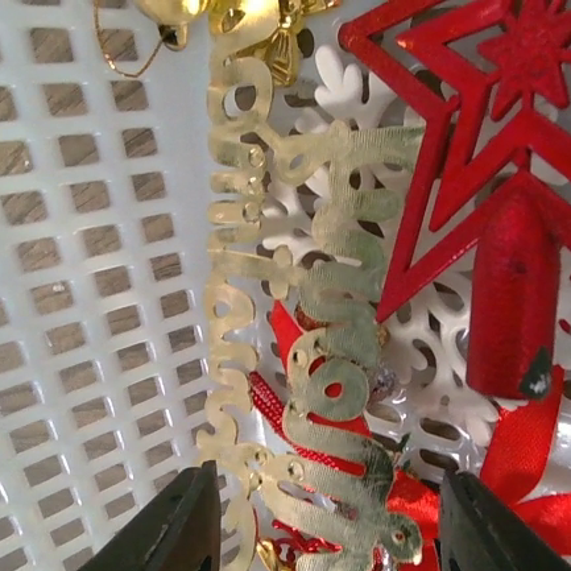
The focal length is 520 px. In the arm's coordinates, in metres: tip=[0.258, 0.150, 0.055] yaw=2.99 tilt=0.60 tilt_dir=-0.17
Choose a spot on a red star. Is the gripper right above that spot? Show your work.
Red star: pixel (520, 227)
Where the gripper would land: (390, 460)
Gap right in the image ≈ 0.021 m
Gap up in the image ≈ 0.054 m
Image right, in the arm's axes = (cos(yaw), sin(yaw)) = (cos(2.99), sin(2.99)) = (-0.989, 0.151)
Image up, in the arm's axes = (-sin(yaw), cos(yaw)) = (-0.151, -0.989)
Move = gap right × image right + gap up × image up = 0.021 × (-0.989, 0.151) + 0.054 × (-0.151, -0.989) = (-0.029, -0.050) m
Target = tip + move = (0.258, 0.150) + (-0.029, -0.050) = (0.229, 0.100) m
Distance to move = √((-0.029)² + (-0.050)²) = 0.058 m
Lined up (within 0.02 m)? 0.058 ≥ 0.02, so no
